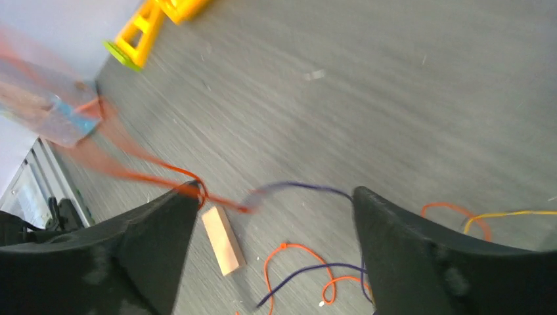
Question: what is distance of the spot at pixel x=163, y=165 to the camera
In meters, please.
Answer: About 0.411 meters.

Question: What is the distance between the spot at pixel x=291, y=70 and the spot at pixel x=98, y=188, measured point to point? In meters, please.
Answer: Somewhere around 0.380 meters.

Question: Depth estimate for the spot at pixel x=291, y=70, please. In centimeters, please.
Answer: 34.1 centimeters, roughly.

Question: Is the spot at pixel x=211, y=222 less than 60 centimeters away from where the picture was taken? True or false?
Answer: True.

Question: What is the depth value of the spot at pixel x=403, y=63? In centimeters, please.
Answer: Depth: 27.9 centimeters.

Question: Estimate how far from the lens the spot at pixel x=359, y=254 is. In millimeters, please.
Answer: About 261 millimeters from the camera.

